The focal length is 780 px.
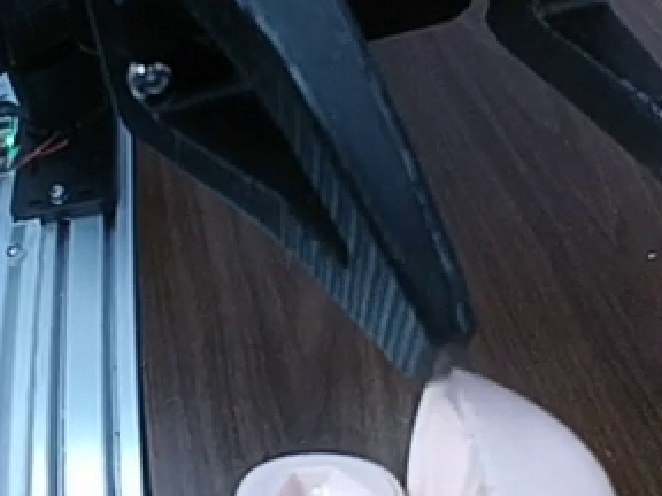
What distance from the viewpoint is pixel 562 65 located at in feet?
0.412

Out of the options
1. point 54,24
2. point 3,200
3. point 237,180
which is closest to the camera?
point 237,180

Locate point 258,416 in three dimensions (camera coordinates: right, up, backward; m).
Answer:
(-0.035, -0.082, -0.372)

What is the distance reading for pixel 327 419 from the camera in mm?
370

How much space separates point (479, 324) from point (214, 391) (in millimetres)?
139

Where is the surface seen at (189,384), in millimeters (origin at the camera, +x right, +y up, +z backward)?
(-71, -69, -386)

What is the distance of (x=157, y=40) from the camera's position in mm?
109

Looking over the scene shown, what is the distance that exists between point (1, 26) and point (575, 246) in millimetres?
355

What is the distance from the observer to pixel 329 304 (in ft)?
1.354

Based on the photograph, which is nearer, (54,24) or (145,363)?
(145,363)

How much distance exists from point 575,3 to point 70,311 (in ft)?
1.169

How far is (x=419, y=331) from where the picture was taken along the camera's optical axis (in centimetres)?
7.3

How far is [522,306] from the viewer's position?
0.405 m

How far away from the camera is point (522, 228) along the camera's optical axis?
1.444 feet

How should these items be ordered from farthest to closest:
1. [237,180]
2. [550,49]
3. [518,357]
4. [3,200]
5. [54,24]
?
1. [3,200]
2. [54,24]
3. [518,357]
4. [550,49]
5. [237,180]

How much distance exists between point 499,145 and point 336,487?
0.421 metres

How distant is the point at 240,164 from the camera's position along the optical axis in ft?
0.342

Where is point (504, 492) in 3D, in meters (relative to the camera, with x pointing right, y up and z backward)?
(0.016, -0.023, -0.070)

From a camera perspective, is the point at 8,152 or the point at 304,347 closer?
the point at 304,347

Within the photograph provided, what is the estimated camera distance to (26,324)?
414 mm

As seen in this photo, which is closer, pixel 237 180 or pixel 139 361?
pixel 237 180

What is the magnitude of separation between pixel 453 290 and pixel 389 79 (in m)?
0.482

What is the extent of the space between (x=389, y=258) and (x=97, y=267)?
0.394 metres
